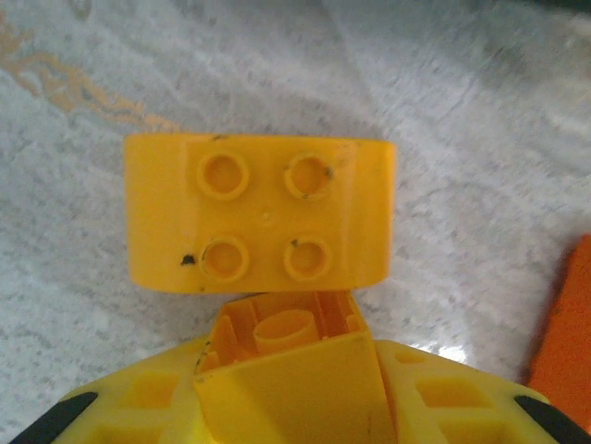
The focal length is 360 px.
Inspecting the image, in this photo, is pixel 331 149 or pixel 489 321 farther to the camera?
pixel 489 321

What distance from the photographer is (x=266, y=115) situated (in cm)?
8.8

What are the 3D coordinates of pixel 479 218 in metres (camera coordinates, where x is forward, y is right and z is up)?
(0.098, 0.049, 0.001)

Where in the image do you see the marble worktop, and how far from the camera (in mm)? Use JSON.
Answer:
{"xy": [480, 111], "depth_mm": 94}

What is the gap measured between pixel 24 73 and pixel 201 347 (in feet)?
0.241

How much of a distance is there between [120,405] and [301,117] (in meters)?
0.070

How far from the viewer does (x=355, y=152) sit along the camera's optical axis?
0.073 meters

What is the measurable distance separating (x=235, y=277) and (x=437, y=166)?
0.197 feet

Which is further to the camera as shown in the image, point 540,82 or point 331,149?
point 540,82

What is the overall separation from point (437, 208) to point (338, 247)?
0.122 ft

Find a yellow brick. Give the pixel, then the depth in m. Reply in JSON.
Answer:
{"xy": [287, 364], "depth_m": 0.064}

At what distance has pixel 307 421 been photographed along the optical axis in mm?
64

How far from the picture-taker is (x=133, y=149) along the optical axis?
73 mm

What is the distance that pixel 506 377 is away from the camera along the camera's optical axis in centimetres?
10.6

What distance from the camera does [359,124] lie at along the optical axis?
0.091 metres

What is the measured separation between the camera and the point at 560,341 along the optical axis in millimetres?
96

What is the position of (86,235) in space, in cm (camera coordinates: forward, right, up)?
(8.6, -5.1, -0.3)

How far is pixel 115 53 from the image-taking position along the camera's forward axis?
82mm
